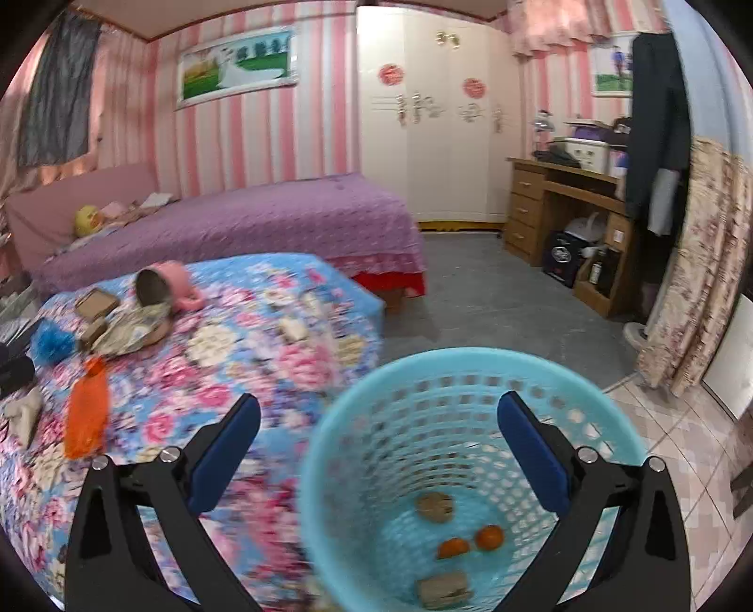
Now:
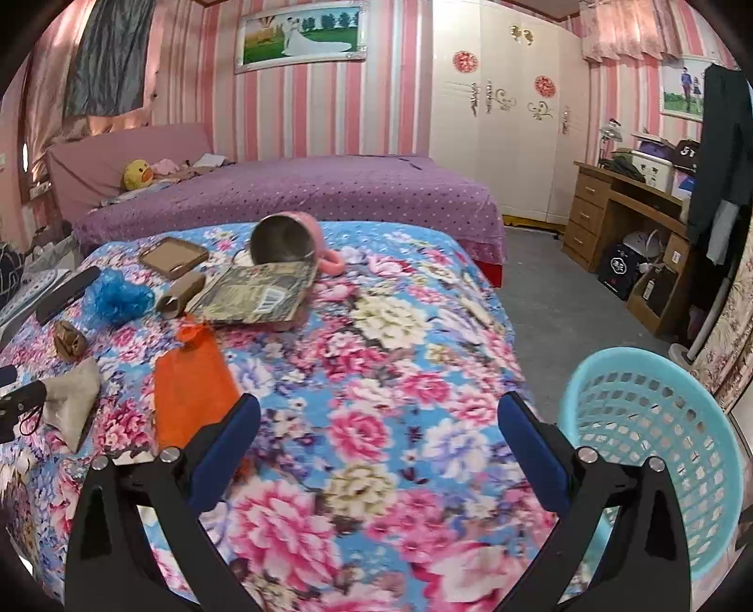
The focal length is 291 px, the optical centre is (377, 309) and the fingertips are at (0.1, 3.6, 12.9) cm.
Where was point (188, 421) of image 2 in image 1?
[83, 423]
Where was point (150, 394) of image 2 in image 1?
[67, 407]
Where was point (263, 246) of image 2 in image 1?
[147, 292]
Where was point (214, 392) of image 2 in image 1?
[99, 404]
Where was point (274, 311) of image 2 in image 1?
[133, 345]
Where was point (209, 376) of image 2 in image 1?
[98, 393]
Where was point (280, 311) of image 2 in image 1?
[136, 344]
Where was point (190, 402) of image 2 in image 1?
[86, 411]
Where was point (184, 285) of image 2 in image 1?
[91, 330]
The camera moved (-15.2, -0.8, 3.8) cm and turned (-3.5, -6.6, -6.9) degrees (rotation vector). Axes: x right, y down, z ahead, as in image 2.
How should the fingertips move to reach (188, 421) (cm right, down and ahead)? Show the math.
In image 1: (83, 423)
Lens distortion: too large to triangulate
Depth ~ 14.4 cm
Right of the camera ~ -11.9 cm
Down from the camera ~ 7.0 cm
Offset = (right, down, depth) - fingertips = (-11.9, 7.0, 14.4) - (0.1, 3.6, 12.9) = (-12.0, 3.4, 1.5) cm
Between the fingers? no
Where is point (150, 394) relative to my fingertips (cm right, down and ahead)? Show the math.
In image 1: (67, 407)
Lens distortion: too large to triangulate
Depth ~ 16.3 cm
Right of the camera ~ -17.2 cm
Down from the camera ~ 6.4 cm
Offset = (right, down, depth) - fingertips = (-17.2, 6.4, 16.3) - (0.1, 3.6, 12.9) = (-17.3, 2.8, 3.4) cm
Between the fingers? no
